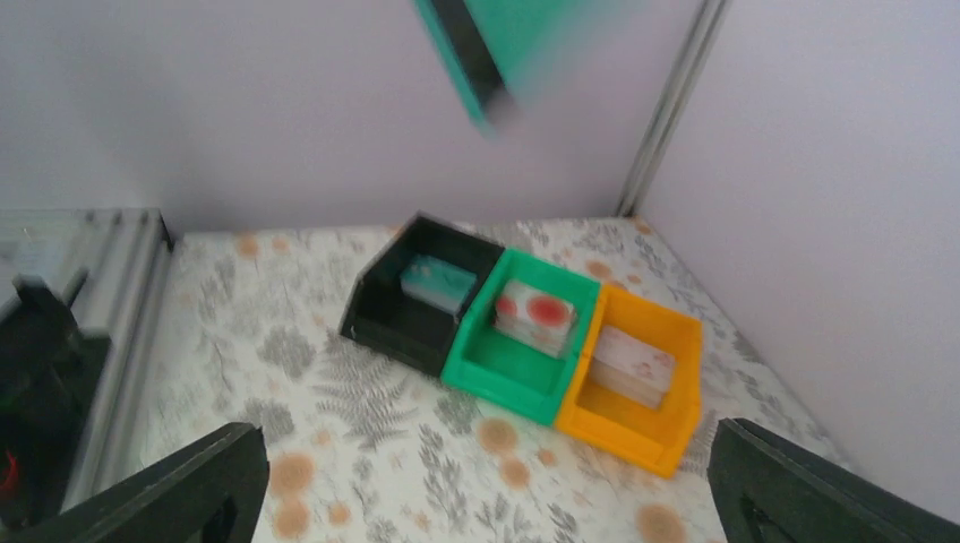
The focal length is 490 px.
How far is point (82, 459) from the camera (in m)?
0.400
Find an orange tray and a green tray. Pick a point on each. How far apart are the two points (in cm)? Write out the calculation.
Orange tray: at (615, 432), depth ≈ 46.5 cm
Green tray: at (491, 376), depth ≈ 48.4 cm
Difference in the image plane ≈ 12.8 cm
Depth difference = 48.4 − 46.5 = 1.9 cm
Total distance = √(difference in the image plane² + depth difference²) = √(12.8² + 1.9²) = 12.9 cm
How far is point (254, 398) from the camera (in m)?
0.472
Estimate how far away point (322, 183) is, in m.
0.680
